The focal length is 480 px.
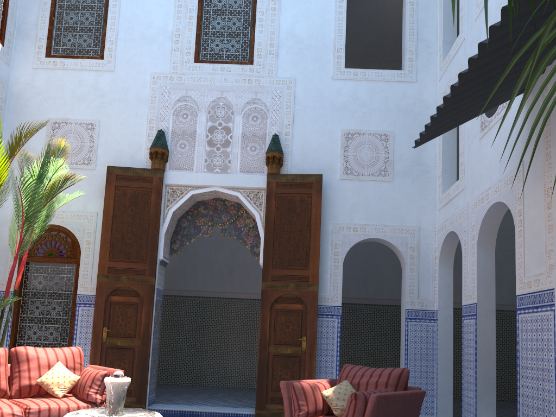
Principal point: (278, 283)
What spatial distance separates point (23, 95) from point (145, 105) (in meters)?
1.34

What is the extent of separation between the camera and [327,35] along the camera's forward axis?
5.18 meters

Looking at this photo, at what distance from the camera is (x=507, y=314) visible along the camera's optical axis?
708 cm

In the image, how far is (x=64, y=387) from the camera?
3.52 m

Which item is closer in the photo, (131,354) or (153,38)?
(131,354)

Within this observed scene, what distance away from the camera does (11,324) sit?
4858 millimetres

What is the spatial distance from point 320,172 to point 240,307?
282 cm

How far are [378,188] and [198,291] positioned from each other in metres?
3.35

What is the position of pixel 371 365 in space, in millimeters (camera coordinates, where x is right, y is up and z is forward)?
(1374, -1211, 7019)

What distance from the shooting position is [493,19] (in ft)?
12.2

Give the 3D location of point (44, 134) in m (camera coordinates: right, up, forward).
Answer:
(-2.50, 1.59, 5.10)

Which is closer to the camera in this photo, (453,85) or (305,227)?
(453,85)

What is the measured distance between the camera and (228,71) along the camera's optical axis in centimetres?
514

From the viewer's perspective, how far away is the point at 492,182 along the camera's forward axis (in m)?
3.62

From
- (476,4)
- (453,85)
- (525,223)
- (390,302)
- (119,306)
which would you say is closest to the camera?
(453,85)

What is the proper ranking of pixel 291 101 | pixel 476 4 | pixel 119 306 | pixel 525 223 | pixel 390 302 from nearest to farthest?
pixel 525 223, pixel 476 4, pixel 119 306, pixel 291 101, pixel 390 302

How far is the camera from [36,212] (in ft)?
12.4

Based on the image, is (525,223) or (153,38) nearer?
(525,223)

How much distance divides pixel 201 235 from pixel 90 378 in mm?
4045

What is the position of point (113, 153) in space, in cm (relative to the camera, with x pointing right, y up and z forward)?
(-175, 139, 506)

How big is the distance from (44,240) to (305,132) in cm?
298

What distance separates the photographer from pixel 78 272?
4919 millimetres

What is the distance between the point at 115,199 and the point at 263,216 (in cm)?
152
